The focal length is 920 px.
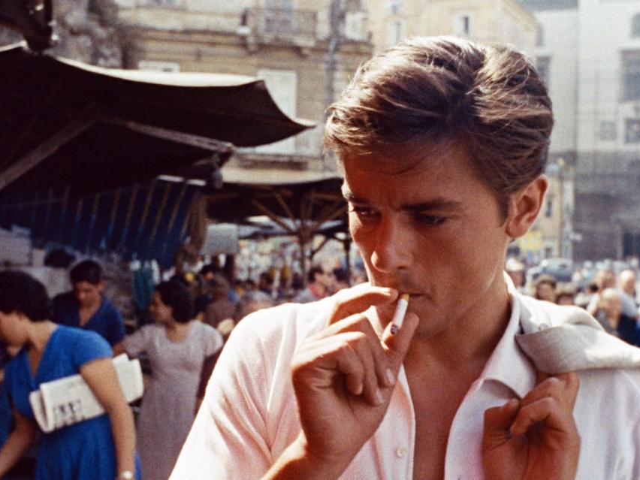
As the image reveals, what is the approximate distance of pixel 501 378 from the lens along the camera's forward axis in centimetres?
158

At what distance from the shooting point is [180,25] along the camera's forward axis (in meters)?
26.9

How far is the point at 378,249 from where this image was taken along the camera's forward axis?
1479mm

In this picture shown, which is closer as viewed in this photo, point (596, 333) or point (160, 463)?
point (596, 333)

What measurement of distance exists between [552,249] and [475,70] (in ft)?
183

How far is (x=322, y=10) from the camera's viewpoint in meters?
28.1

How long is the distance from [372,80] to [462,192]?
239 mm

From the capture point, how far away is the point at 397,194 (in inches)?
58.2

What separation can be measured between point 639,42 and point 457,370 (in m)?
61.9

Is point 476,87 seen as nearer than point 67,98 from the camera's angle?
Yes

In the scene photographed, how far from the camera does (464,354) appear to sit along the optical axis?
1688 millimetres

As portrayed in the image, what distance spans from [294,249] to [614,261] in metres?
36.8

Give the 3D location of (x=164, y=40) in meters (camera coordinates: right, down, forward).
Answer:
(-4.58, -5.87, 26.99)

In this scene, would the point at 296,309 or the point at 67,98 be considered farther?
the point at 67,98

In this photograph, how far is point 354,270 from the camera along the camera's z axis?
2285 centimetres

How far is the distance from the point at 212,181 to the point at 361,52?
21010mm

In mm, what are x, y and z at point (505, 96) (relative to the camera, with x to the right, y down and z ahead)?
(314, -242, 1555)

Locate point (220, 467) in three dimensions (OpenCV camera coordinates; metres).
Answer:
(-0.17, 0.38, 1.53)

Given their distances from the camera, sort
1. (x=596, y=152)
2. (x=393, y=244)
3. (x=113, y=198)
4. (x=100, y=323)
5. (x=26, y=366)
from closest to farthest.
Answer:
(x=393, y=244)
(x=26, y=366)
(x=100, y=323)
(x=113, y=198)
(x=596, y=152)

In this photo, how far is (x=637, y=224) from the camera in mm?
57179

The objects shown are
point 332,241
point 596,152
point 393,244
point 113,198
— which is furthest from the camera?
point 596,152

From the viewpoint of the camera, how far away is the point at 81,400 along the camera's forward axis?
3.74 metres

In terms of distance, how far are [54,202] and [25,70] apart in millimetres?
6068
